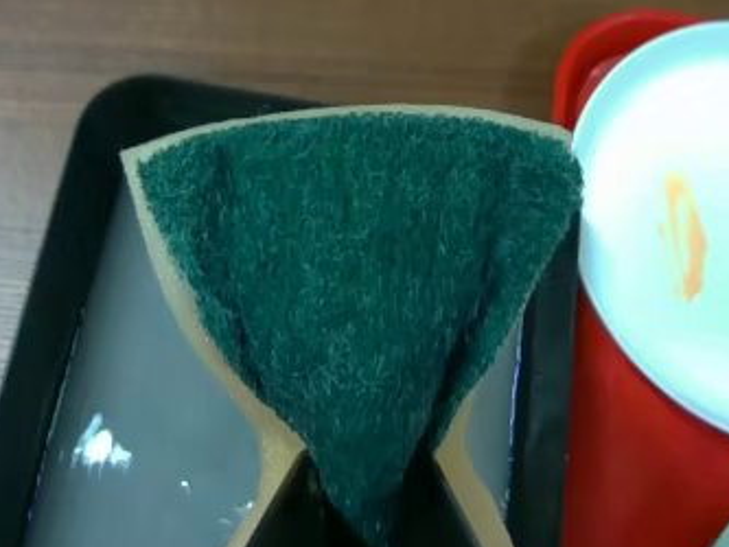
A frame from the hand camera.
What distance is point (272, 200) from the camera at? 8.5 centimeters
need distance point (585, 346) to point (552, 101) 11.2 centimeters
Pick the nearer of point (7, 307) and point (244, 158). point (244, 158)
